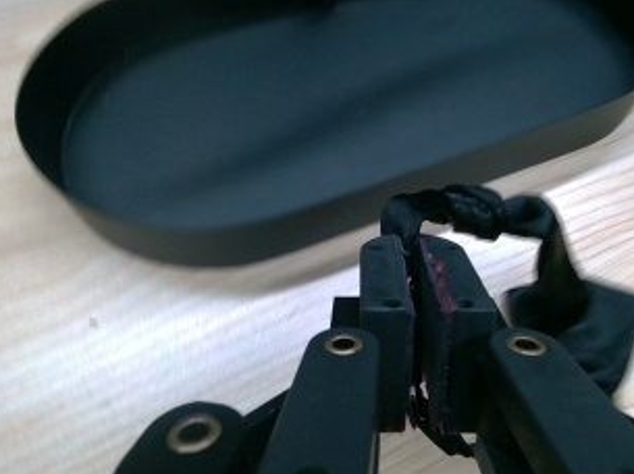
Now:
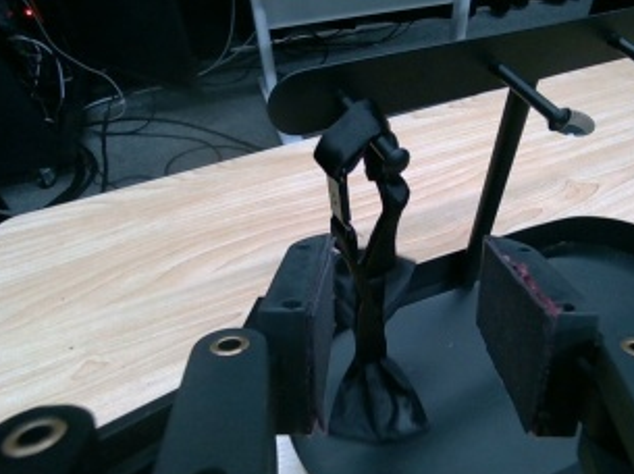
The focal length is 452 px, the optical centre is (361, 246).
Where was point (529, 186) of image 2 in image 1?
out of view
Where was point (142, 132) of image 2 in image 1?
out of view
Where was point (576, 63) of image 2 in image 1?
out of view
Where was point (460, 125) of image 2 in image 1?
out of view
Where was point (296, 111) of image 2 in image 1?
moved
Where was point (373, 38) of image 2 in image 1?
out of view
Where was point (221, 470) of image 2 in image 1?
on the gripper
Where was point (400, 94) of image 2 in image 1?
out of view
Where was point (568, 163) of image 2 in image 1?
out of view
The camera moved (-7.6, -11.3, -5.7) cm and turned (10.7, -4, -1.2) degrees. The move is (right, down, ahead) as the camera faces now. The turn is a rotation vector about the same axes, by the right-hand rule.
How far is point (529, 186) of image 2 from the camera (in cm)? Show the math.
Same point in image 1: out of view, so can't triangulate
Estimated depth ≈ 40.2 cm
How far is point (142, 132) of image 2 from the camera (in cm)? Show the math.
Same point in image 1: out of view, so can't triangulate
Estimated depth ≈ 148.1 cm
